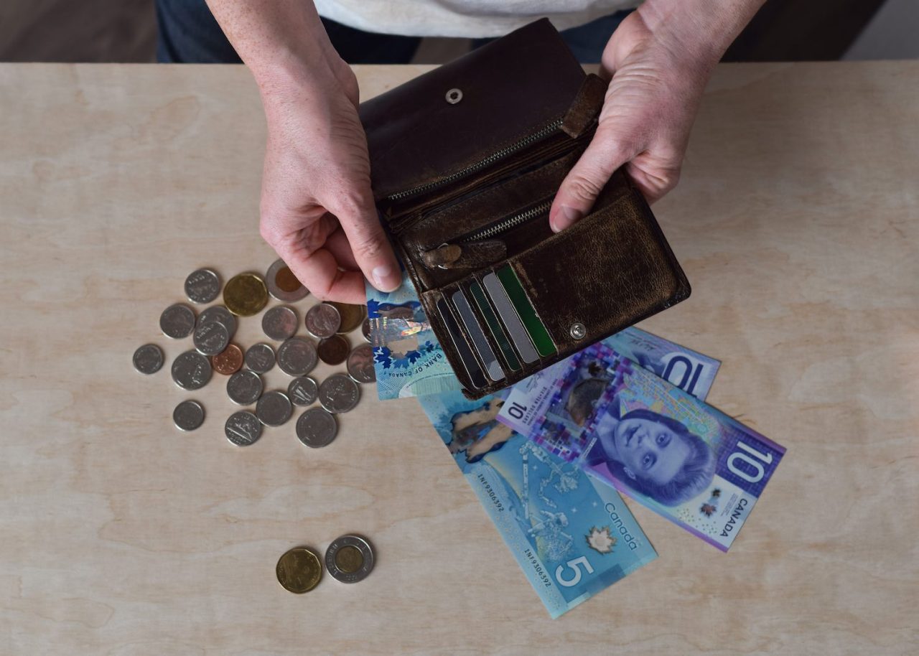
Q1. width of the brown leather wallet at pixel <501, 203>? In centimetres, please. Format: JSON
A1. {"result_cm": 12.7}

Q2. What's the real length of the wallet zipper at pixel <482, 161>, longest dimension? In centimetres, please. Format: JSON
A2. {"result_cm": 10.2}

